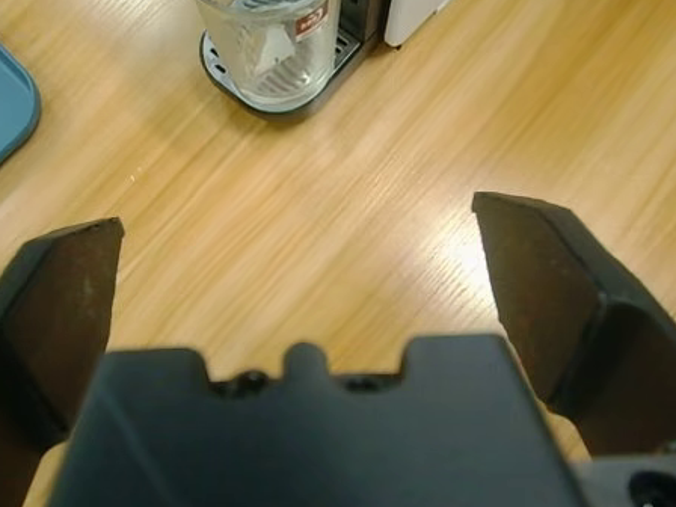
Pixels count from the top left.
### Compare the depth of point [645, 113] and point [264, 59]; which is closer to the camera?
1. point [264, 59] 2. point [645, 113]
1

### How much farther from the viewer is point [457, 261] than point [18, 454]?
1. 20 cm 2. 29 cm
1

